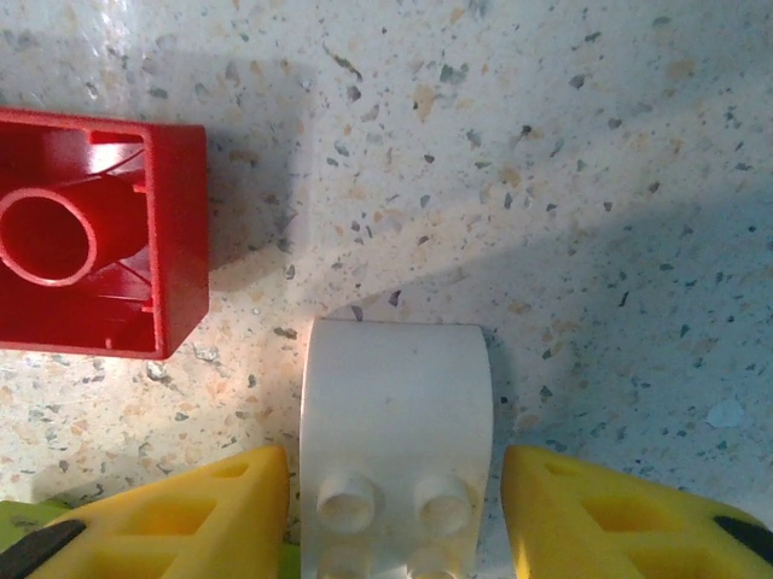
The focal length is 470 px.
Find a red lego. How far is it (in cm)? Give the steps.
Position in the image: (105, 232)
Edges: (104, 120), (104, 354)
Apparent size = 354 - 120 = 234 px
Real size ≈ 3.1 cm
Distance = focal length · real size / apparent size = 470 · 3.1 / 234 = 6.2 cm
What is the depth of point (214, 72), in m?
0.07
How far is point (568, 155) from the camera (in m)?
0.08
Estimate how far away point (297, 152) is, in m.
0.08
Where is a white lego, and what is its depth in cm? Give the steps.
Position in the image: (399, 409)
Edges: (301, 449), (490, 449)
Apparent size = 490 - 301 = 189 px
Real size ≈ 3.1 cm
Distance = focal length · real size / apparent size = 470 · 3.1 / 189 = 7.7 cm
